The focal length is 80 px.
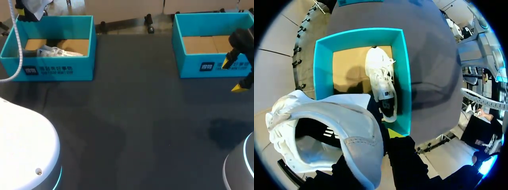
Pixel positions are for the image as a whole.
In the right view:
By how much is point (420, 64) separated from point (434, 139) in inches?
76.22

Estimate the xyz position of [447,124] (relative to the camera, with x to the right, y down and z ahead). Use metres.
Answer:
(0.522, 0.212, 0.476)

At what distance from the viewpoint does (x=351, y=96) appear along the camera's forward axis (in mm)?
115

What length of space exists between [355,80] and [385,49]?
19.7 centimetres

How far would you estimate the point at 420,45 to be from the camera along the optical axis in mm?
360

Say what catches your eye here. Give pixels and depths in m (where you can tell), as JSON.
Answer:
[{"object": "open teal shoebox", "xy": [321, 75], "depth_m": 0.239}, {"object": "white shoe", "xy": [333, 131]}]

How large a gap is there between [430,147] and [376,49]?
7.158 feet

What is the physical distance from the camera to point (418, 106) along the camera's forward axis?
0.411 metres

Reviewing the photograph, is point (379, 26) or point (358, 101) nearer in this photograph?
point (358, 101)

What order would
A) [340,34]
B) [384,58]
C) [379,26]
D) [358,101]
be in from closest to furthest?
1. [358,101]
2. [340,34]
3. [384,58]
4. [379,26]

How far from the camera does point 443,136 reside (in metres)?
1.483

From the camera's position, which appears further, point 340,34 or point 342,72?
point 342,72

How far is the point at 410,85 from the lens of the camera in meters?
0.240

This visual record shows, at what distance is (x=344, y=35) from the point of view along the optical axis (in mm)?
204

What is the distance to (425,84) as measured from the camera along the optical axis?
0.397m

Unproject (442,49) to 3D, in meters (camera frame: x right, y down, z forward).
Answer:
(0.411, -0.313, 0.379)

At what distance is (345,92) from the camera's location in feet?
1.141

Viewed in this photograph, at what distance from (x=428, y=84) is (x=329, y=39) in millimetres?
496
